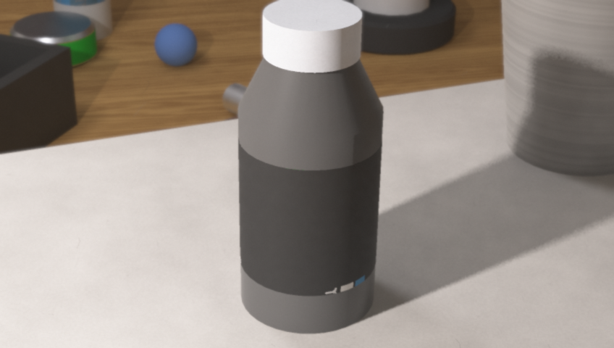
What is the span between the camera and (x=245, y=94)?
0.345 meters

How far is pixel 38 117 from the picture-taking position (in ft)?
3.088

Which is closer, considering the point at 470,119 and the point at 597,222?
the point at 597,222

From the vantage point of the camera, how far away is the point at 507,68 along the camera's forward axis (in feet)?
1.520

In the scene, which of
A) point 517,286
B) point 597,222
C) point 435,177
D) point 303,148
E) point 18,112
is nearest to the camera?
point 303,148

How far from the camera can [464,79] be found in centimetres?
110.4

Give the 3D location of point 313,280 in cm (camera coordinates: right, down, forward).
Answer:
(0.2, 3.4, 35.2)

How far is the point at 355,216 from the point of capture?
347mm

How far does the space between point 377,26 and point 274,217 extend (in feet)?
2.680

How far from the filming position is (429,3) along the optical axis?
1195 mm

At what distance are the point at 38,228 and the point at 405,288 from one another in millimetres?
141

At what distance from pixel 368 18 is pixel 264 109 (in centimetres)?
83.4

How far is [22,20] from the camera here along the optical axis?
113.1cm

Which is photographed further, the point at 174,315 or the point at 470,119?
the point at 470,119

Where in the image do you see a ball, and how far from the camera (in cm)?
[176, 44], 109.4 cm

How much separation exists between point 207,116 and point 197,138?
537mm

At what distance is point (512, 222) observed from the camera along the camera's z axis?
0.427 meters

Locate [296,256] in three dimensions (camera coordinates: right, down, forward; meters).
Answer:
(-0.003, 0.026, 0.348)
